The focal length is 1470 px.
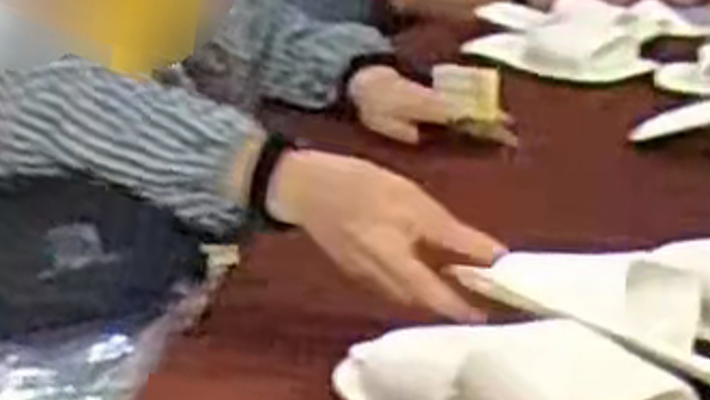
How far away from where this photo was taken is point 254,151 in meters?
1.015

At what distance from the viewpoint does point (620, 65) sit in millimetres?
1567

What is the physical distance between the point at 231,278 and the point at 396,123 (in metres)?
0.422

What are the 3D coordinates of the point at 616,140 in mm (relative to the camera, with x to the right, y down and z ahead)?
(238, -54, 1335)

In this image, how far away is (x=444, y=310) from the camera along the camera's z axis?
100.7 centimetres

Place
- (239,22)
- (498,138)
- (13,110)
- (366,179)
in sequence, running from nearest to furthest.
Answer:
(366,179) → (13,110) → (498,138) → (239,22)

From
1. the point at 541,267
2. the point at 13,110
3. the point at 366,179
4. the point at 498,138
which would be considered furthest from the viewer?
the point at 498,138

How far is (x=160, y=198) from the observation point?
1.072 meters

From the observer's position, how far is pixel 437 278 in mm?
977

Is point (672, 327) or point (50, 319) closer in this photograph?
point (672, 327)

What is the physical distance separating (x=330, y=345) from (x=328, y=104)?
46.7 centimetres

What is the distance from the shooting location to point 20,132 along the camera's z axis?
3.767ft

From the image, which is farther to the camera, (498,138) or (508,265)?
(498,138)

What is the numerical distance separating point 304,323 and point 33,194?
0.706 feet

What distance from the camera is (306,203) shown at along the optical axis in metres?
1.020

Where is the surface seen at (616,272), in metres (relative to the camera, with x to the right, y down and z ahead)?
(0.159, 0.044, 0.889)

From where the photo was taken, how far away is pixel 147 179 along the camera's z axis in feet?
3.511

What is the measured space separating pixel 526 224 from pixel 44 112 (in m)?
0.465

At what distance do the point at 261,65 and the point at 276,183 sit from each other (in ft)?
1.849

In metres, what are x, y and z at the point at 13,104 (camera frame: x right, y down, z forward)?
(-0.265, -0.074, 1.165)

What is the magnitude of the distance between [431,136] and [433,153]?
17 millimetres

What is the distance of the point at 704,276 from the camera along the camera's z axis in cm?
90.5

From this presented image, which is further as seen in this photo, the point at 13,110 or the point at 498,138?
the point at 498,138
